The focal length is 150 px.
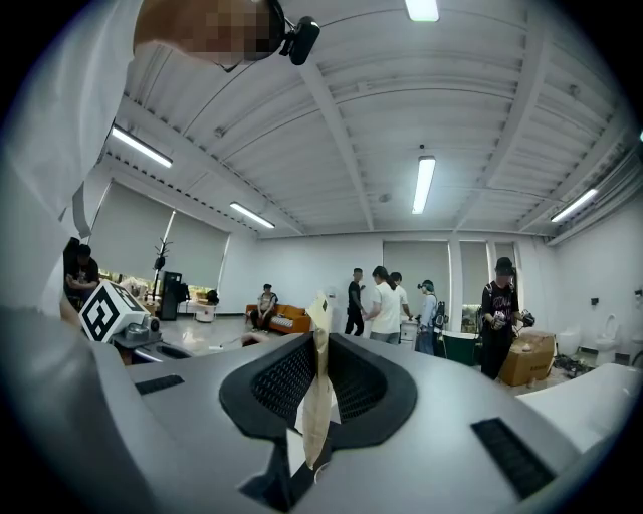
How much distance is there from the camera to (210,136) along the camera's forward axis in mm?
1370

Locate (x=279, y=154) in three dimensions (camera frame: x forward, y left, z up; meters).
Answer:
(1.797, 0.590, 1.445)

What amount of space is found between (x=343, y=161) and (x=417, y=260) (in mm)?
2611

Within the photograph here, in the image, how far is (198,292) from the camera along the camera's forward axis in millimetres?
3288

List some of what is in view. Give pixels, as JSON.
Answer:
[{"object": "wrapped toothbrush", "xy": [318, 387]}]

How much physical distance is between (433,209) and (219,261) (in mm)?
5433

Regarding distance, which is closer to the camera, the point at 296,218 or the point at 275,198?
the point at 275,198

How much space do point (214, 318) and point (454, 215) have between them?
622.1 cm

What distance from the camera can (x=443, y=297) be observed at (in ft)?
8.72

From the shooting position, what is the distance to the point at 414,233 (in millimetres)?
3194

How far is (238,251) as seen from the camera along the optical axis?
4.32m

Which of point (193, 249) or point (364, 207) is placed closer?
point (364, 207)

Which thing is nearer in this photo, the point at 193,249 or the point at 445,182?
the point at 445,182

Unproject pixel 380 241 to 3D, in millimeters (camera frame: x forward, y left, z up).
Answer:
(3454, -1372, 413)

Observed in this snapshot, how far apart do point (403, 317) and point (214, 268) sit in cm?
481.8

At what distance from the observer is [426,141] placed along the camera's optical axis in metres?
1.27

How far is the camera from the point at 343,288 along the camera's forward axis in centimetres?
347.9

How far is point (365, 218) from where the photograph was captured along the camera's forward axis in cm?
334.8
